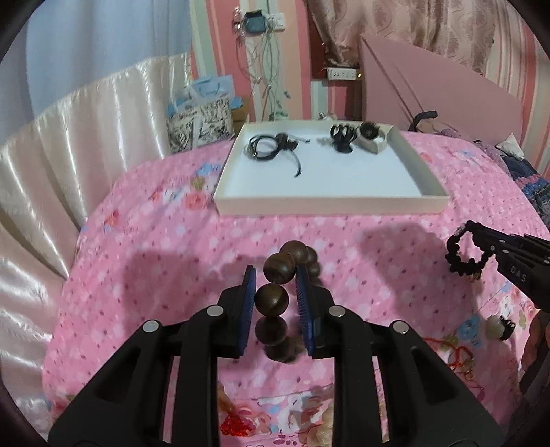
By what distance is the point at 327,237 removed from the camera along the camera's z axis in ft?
0.797

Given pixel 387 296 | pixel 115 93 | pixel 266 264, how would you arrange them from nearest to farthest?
pixel 266 264 < pixel 387 296 < pixel 115 93

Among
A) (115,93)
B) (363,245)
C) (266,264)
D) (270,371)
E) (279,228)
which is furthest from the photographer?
(115,93)

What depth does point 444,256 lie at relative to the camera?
0.201 metres

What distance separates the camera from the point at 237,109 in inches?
28.15

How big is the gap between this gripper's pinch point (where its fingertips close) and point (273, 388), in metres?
0.107

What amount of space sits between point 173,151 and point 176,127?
0.284ft

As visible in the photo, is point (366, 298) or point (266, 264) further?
point (366, 298)

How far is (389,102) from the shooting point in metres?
0.812

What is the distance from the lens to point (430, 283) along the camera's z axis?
0.595 ft

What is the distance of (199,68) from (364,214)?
3.234 feet

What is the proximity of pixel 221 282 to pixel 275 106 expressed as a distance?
0.966 metres

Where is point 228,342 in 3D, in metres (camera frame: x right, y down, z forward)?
(-0.015, 0.041, 0.061)

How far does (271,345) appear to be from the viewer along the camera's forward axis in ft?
0.319

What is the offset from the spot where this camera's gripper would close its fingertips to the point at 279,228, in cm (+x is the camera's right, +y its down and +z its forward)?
(0.6, -2.3, 12.8)

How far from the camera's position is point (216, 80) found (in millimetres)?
780

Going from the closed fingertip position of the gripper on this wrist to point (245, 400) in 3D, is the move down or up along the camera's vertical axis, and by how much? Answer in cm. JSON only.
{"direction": "down", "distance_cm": 11.8}

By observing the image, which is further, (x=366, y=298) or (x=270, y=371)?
(x=366, y=298)

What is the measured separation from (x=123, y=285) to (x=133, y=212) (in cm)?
13.3

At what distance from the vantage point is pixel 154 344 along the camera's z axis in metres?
0.051

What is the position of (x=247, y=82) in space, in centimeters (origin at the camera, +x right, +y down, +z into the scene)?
(-12.9, -64.7, 85.3)

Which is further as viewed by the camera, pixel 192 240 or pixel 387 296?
pixel 192 240

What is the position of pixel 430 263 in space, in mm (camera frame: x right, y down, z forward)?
(185, 53, 198)

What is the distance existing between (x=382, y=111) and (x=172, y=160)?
94.5 cm

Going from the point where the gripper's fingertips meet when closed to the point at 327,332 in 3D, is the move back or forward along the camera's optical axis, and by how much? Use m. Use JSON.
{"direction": "back", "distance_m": 0.064}

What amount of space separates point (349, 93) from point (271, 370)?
1.165 m

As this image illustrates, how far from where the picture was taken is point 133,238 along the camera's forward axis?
0.252 metres
